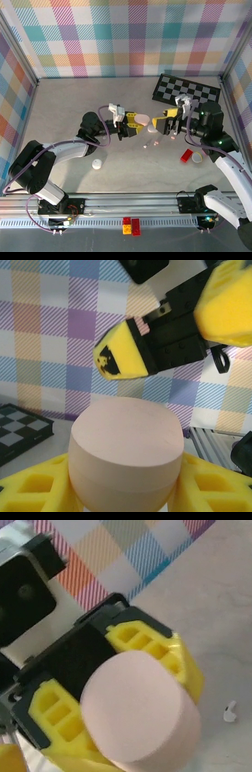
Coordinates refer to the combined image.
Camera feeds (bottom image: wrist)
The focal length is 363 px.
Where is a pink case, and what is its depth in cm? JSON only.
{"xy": [140, 715], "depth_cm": 13.7}
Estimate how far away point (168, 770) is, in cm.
13.9
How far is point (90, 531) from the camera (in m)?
0.789
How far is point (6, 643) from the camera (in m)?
0.183
